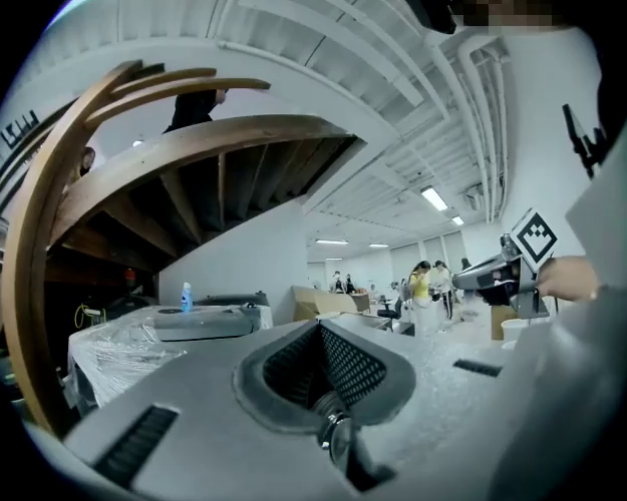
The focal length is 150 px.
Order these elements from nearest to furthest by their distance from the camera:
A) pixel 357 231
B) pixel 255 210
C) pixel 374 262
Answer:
pixel 255 210, pixel 357 231, pixel 374 262

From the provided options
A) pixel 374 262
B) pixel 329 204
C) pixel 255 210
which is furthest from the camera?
pixel 374 262

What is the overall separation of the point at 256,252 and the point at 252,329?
141.5 cm

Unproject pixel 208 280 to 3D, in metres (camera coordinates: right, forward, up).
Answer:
(-1.109, 1.397, -0.316)

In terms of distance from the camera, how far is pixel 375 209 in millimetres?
3098

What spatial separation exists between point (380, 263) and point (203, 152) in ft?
19.303

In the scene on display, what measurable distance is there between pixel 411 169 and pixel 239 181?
223.5cm

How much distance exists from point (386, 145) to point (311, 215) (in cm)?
217.5

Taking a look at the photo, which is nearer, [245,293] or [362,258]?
[245,293]

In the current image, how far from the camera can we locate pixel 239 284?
157.0 centimetres

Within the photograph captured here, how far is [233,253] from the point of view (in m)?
1.579

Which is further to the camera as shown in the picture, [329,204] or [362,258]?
[362,258]

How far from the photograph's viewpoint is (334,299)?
151.8cm

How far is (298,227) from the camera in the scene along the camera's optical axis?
212.7 centimetres

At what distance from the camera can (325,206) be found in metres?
2.860

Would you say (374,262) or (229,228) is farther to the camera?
(374,262)

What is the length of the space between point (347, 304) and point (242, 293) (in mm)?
1165

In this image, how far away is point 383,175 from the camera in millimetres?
1671

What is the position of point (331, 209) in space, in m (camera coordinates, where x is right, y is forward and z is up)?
(0.369, 3.009, 0.833)

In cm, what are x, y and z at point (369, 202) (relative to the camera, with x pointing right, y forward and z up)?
(109.5, 276.1, 93.0)

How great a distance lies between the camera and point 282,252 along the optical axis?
1927mm

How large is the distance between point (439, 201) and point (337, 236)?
118.60 inches

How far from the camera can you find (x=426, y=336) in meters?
2.368
